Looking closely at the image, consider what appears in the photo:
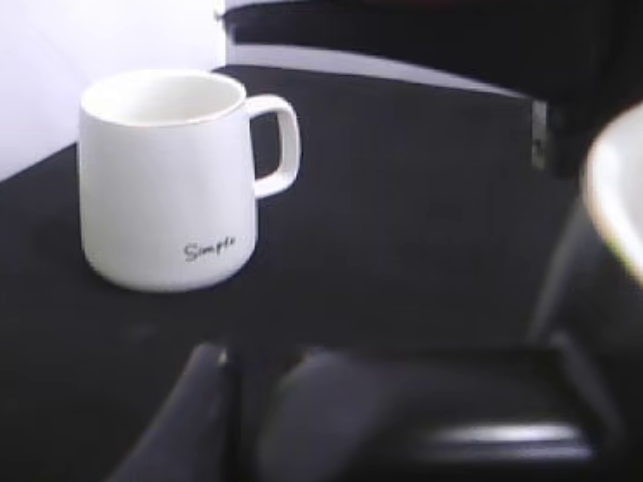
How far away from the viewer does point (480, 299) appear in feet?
1.375

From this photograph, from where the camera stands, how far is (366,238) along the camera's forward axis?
46.7cm

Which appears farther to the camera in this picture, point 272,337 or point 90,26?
point 90,26

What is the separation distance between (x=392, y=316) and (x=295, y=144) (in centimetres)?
11.9

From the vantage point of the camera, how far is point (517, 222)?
48.9 centimetres

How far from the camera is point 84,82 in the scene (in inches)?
22.92

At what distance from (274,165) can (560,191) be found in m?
0.173

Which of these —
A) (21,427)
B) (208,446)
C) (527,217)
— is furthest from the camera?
(527,217)

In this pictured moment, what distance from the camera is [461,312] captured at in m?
0.408

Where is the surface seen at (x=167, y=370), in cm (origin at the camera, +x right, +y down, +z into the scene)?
(-6.5, 5.4, 36.0)

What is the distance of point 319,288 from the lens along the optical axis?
42.1cm

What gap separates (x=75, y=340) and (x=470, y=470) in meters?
0.316

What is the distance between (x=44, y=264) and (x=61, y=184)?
0.100 meters

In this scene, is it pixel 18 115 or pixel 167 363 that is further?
pixel 18 115

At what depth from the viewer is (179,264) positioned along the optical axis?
407mm

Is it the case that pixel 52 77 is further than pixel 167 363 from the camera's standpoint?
Yes

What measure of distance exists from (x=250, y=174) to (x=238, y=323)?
0.257 feet

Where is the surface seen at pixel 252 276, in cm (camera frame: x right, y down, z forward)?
(-3.5, 1.8, 42.8)

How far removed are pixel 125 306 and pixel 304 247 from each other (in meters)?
0.104

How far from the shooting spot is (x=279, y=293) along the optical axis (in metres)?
0.415

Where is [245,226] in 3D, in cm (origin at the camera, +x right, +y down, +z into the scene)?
(-3.8, -0.7, 42.6)

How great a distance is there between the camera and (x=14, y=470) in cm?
30.6

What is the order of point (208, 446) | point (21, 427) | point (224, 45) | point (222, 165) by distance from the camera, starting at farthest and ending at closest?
point (224, 45)
point (222, 165)
point (21, 427)
point (208, 446)
